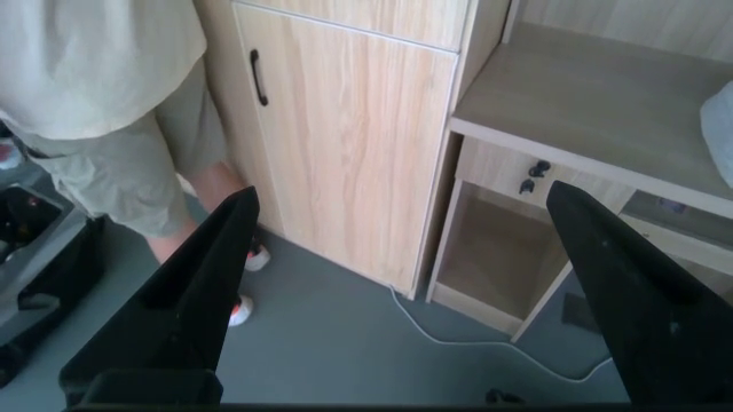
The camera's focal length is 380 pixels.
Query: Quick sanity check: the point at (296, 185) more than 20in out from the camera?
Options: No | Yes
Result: Yes
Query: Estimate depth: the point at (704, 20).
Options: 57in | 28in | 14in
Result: 28in
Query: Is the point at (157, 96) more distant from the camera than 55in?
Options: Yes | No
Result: No
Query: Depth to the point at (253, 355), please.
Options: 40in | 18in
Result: 40in
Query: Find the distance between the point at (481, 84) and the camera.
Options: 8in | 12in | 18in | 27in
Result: 27in
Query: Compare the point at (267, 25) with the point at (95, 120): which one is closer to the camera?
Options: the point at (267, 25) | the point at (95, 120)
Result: the point at (95, 120)
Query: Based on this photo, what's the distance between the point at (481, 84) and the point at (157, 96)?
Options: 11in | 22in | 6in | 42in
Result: 22in
